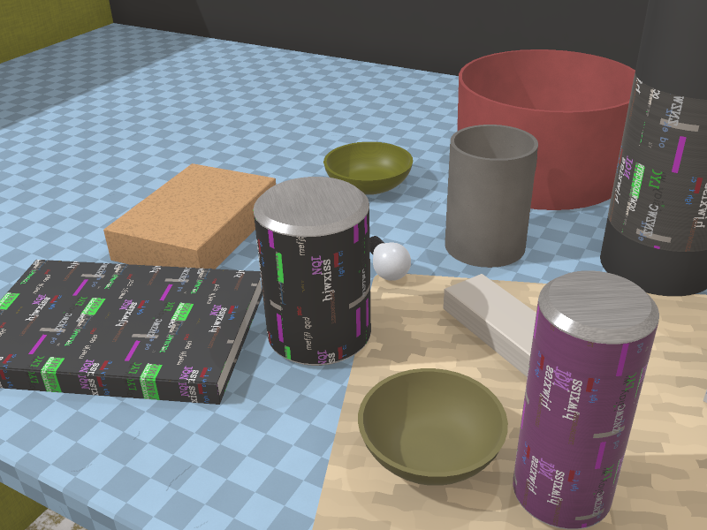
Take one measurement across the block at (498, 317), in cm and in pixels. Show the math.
Actual span ≈ 3.9 cm
Edges: (480, 339), (514, 298)
Span in pixels = √((514 - 480)² + (339 - 298)²) = 53 px
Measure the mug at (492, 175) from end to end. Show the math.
Actual span ≈ 11.6 cm
Edges: (487, 267), (495, 125)
Span in pixels = √((495 - 487)² + (267 - 125)²) = 142 px
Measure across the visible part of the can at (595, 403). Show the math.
Actual span ≈ 5.1 cm
Edges: (526, 386), (634, 413)
Span in pixels = √((634 - 526)² + (413 - 386)²) = 111 px
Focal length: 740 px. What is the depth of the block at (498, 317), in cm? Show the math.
Depth = focal length · actual span / span in pixels = 740 · 3.9 / 53 = 54.5 cm
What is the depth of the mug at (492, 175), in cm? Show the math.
Depth = focal length · actual span / span in pixels = 740 · 11.6 / 142 = 60.5 cm
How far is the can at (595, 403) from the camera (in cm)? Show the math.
Depth = focal length · actual span / span in pixels = 740 · 5.1 / 111 = 34.0 cm
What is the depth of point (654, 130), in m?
0.51
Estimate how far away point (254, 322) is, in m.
0.55
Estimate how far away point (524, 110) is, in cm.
63.0
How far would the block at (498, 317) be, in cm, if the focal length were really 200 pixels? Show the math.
Depth = focal length · actual span / span in pixels = 200 · 3.9 / 53 = 14.7 cm
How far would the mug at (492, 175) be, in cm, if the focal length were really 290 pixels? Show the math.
Depth = focal length · actual span / span in pixels = 290 · 11.6 / 142 = 23.7 cm
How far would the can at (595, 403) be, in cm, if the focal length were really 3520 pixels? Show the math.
Depth = focal length · actual span / span in pixels = 3520 · 5.1 / 111 = 161.7 cm
